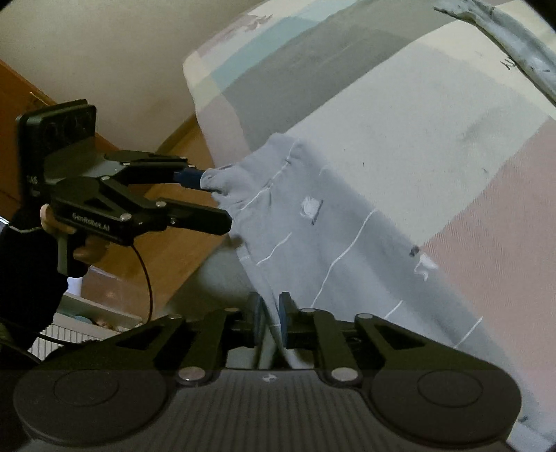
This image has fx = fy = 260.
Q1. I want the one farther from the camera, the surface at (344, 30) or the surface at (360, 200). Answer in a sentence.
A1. Between the surface at (344, 30) and the surface at (360, 200), the greater distance from the camera belongs to the surface at (344, 30).

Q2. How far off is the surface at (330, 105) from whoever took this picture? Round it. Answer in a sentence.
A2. The distance from the camera to the surface at (330, 105) comes out to 22 cm.

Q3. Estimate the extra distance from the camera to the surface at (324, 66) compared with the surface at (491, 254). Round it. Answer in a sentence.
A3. Behind the surface at (491, 254), at a greater camera distance, sits the surface at (324, 66), by 15 cm.

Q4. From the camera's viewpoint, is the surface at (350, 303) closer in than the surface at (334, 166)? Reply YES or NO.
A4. YES

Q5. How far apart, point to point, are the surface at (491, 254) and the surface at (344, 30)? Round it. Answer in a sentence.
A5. The estimated distance from the surface at (344, 30) to the surface at (491, 254) is 36 cm.

